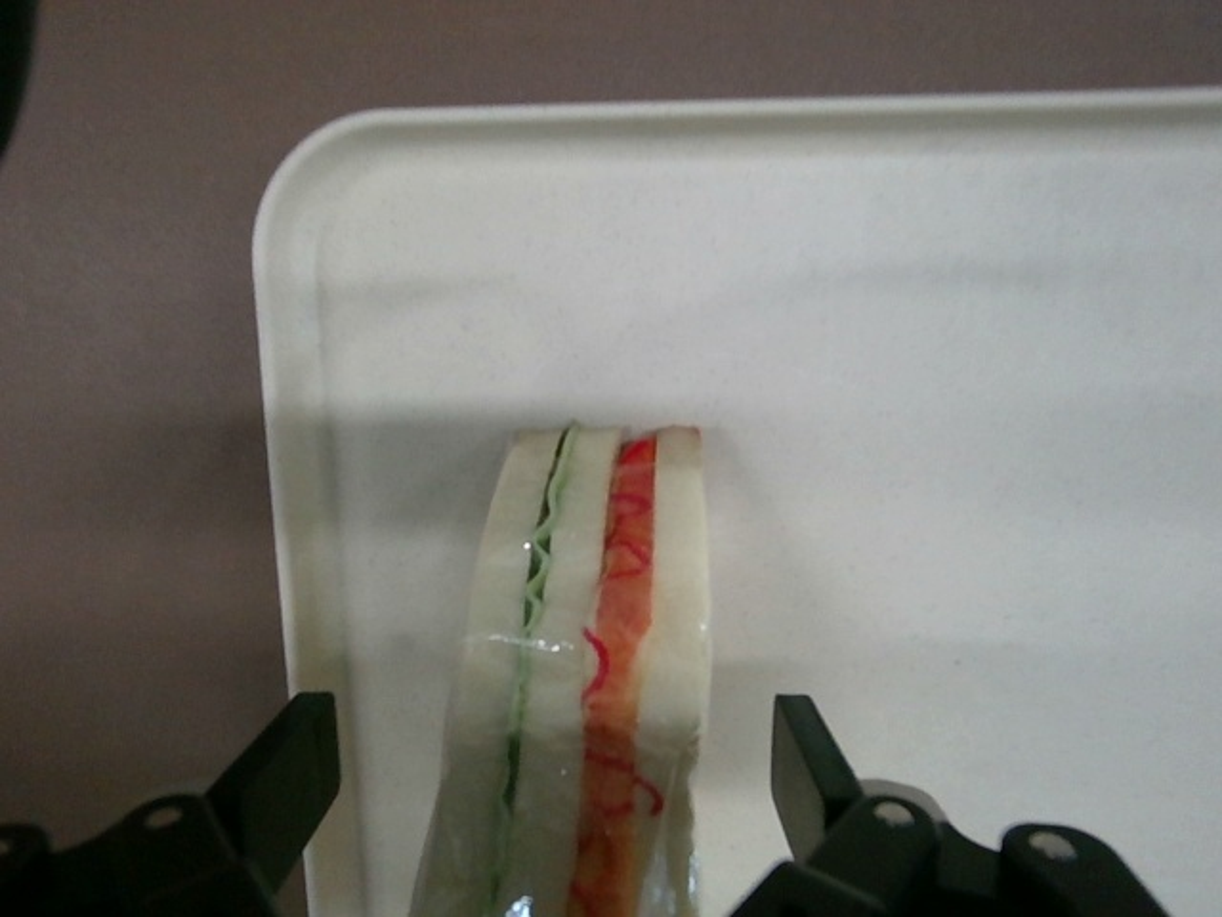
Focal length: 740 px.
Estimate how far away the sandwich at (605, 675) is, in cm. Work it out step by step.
Physical span ≈ 4.4 cm
Edges: (458, 667), (709, 682)
Apparent span = √((709 − 458)² + (682 − 667)²) = 251 px
Depth = focal length × physical span / apparent span = 740 × 4.4 / 251 = 13.0 cm
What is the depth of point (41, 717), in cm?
21.2
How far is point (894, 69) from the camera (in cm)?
17.4
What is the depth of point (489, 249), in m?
0.18
